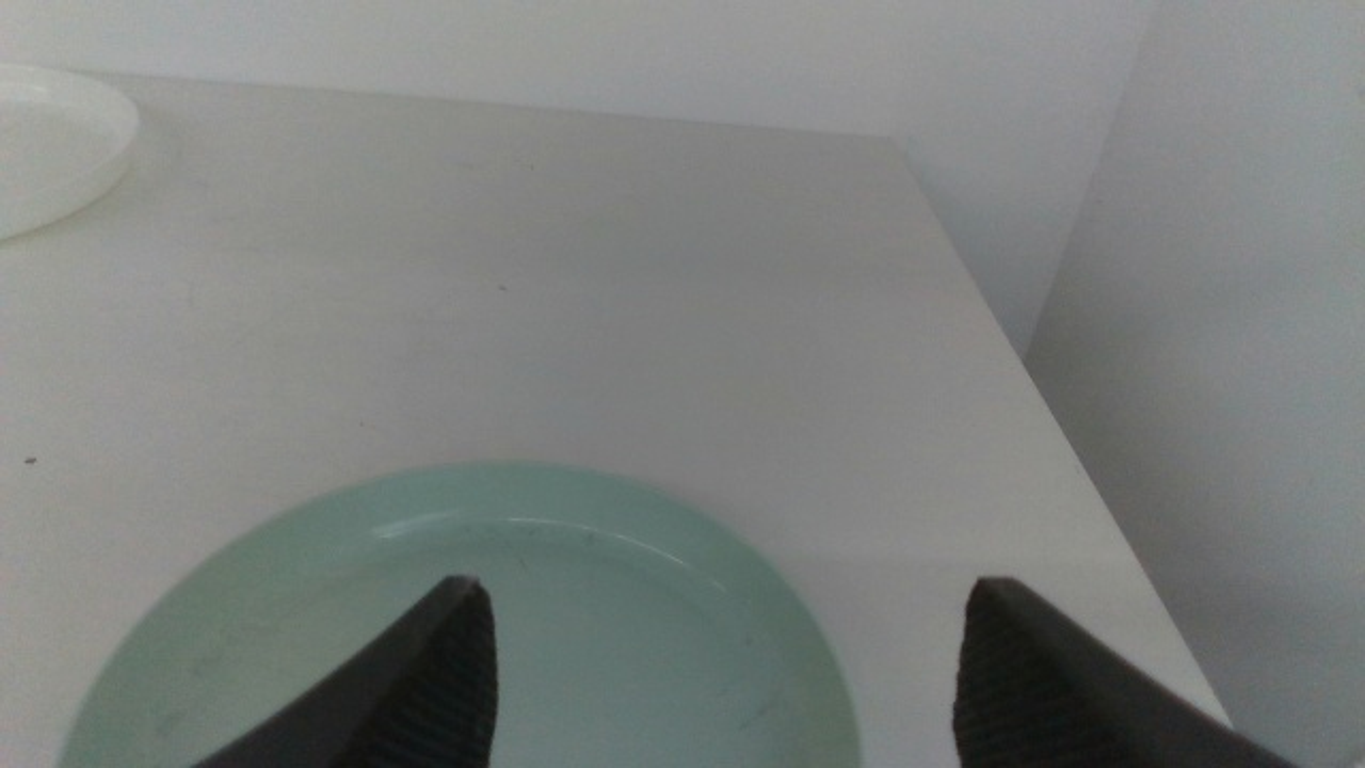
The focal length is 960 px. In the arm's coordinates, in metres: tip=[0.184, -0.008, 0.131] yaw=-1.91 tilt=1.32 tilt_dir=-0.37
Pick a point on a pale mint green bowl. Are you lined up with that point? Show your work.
Pale mint green bowl: at (670, 670)
Going straight down, the gripper lands: below the image
Gap right in the image ≈ 0.002 m
Gap up in the image ≈ 0.093 m
Image right, in the arm's axes = (cos(yaw), sin(yaw)) = (cos(-1.91), sin(-1.91)) = (-0.333, -0.943)
Image up, in the arm's axes = (-sin(yaw), cos(yaw)) = (0.943, -0.333)
Move = gap right × image right + gap up × image up = 0.002 × (-0.333, -0.943) + 0.093 × (0.943, -0.333) = (0.087, -0.033) m
Goal = tip + move = (0.184, -0.008) + (0.087, -0.033) = (0.271, -0.041) m
Distance to move = √(0.087² + (-0.033)²) = 0.093 m
Lined up (within 0.02 m)? 0.093 ≥ 0.02, so no
